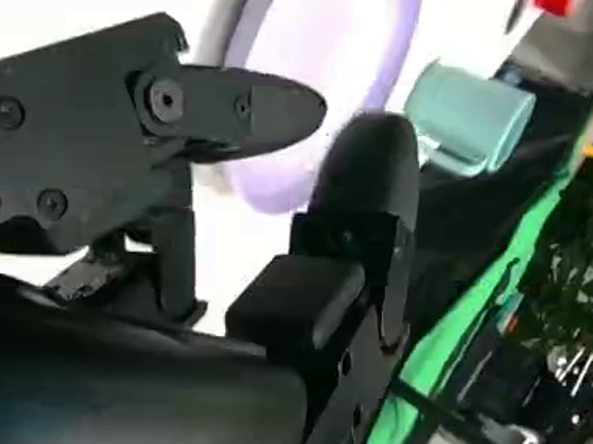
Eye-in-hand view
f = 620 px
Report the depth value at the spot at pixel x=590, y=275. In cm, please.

Looks like 370.3 centimetres.

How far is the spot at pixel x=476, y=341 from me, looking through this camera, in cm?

Estimated at 137.7 centimetres.

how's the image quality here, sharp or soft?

It's fairly soft and blurry, with the white areas overexposed.

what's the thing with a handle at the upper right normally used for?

Holding drinks

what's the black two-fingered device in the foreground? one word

Gripper

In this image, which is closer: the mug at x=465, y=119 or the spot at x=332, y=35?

Pretty sure it's the spot at x=332, y=35.

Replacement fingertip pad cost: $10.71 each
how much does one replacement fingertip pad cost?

$10.71

